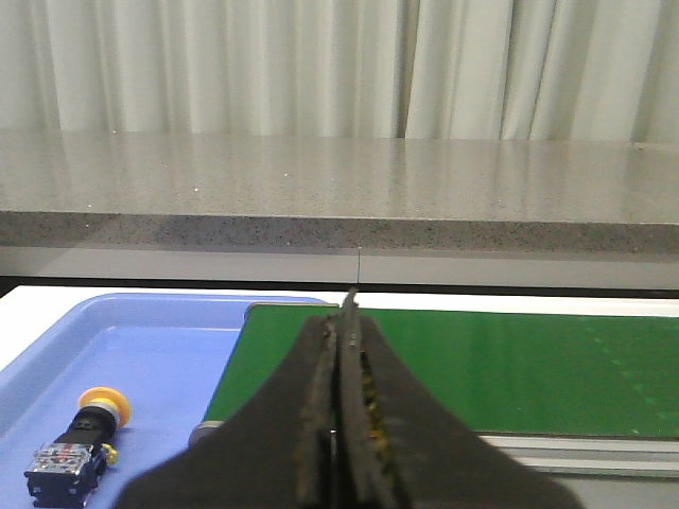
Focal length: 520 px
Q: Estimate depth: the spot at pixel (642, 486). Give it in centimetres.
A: ~31.9 centimetres
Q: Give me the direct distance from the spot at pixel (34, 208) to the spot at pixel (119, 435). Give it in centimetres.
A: ~34.0 centimetres
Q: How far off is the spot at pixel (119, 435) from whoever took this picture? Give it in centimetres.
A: ~39.3 centimetres
